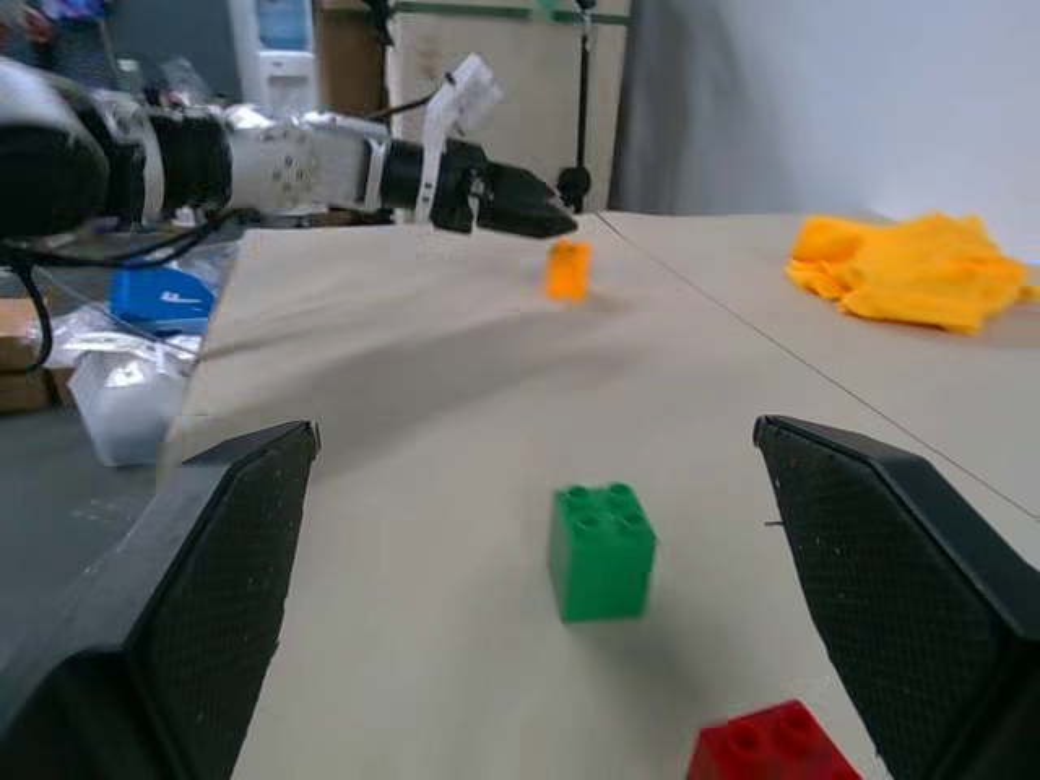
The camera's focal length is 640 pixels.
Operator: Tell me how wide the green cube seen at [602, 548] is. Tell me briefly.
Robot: Measured across, the green cube seen at [602, 548] comes to 42 mm.
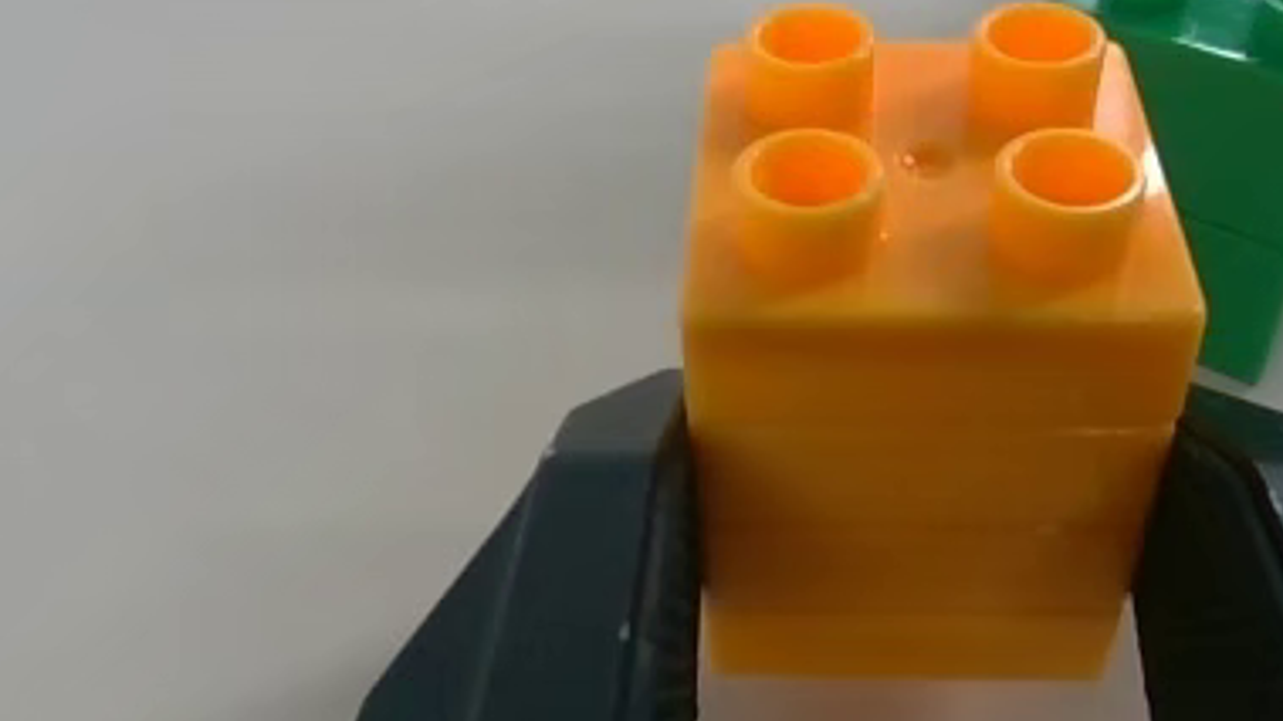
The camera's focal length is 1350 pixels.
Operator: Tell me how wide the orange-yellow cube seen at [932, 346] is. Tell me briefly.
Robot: Measured across, the orange-yellow cube seen at [932, 346] comes to 32 mm.
